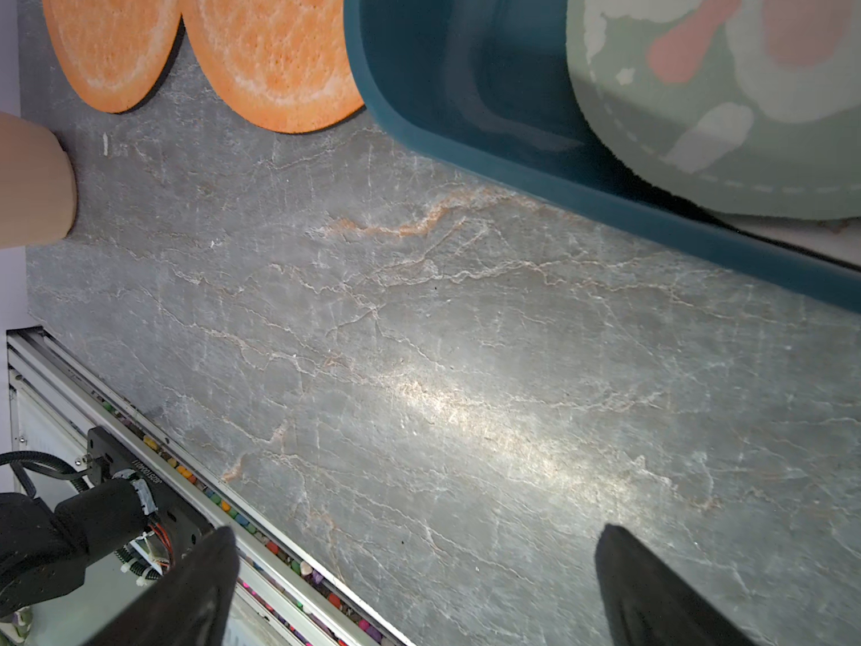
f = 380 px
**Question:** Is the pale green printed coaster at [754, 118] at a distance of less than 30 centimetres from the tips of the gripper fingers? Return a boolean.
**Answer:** True

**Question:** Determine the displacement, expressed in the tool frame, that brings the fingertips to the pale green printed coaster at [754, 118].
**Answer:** Right: 12.9 centimetres, up: 9.2 centimetres, forward: 10.4 centimetres

